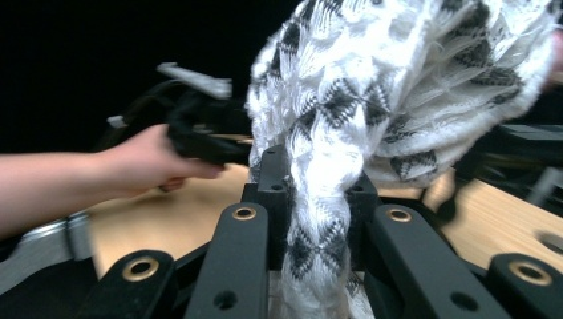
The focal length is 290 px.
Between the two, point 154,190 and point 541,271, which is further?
point 154,190

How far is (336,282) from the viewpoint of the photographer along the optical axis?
7.3 cm

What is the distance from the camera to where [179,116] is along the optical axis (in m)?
0.327

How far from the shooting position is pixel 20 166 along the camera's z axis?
0.302 meters

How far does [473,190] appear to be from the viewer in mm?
504

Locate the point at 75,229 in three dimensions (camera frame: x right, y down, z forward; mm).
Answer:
(-272, 93, 379)

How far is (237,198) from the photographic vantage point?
0.424 metres

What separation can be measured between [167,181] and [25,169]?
14.2 centimetres

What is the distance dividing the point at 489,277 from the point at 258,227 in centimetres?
5.0

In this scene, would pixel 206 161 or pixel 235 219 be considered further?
pixel 206 161

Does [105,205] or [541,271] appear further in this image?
[105,205]

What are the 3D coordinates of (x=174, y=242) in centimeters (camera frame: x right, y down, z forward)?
(-12.6, 9.9, 34.2)

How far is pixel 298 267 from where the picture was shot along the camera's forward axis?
0.075 meters

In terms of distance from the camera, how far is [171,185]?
1.232 feet

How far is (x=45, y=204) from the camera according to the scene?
0.313m

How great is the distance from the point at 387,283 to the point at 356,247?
0.014m

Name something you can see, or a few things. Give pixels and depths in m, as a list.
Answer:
- sock [372, 100]: 0.077 m

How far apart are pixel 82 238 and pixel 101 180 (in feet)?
0.348
